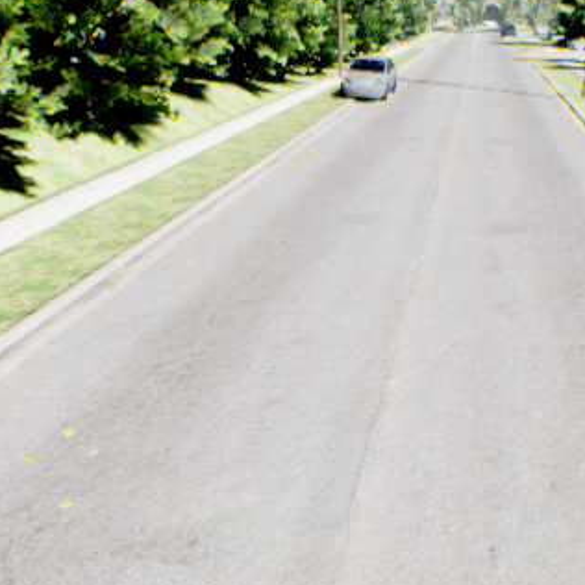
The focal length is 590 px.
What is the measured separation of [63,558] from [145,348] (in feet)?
9.82

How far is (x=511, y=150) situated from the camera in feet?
53.1

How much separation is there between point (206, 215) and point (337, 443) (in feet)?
24.1

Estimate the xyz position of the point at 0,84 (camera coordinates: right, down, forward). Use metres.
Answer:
(-4.88, -3.49, 10.88)

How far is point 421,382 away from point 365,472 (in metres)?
1.51

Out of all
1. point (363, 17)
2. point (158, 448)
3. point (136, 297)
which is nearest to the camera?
point (158, 448)

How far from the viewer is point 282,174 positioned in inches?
569

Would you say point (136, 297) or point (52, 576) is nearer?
point (52, 576)

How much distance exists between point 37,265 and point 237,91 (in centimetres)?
1812

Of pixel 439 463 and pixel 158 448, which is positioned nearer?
pixel 439 463

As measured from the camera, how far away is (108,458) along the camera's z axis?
5.26m

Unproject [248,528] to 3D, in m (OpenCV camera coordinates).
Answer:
(-0.31, 1.78, 4.39)

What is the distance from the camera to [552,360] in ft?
20.6

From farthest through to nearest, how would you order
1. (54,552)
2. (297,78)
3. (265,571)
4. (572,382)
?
(297,78)
(572,382)
(54,552)
(265,571)

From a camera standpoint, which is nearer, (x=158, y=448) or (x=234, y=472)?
(x=234, y=472)

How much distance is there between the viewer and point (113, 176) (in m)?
14.3

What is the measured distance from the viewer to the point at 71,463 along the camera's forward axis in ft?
17.2

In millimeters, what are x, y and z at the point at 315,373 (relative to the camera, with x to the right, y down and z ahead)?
(272, 881, 6316)

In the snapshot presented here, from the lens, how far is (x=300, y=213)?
1156 cm

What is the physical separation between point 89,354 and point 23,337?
1.01 metres

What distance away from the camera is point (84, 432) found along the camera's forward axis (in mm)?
5630

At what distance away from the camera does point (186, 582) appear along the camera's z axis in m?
4.00

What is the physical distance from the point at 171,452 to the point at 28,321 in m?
3.32
